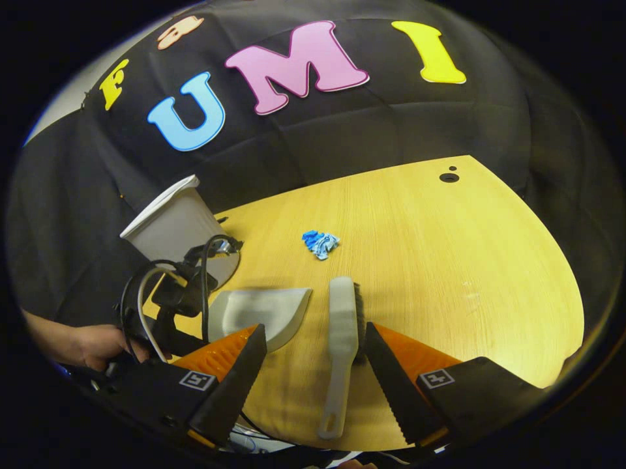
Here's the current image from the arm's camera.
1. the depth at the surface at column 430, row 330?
21.0 centimeters
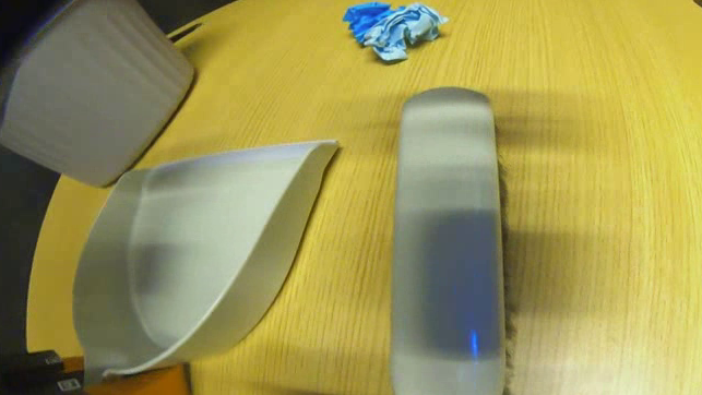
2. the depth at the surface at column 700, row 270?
9.4 centimeters
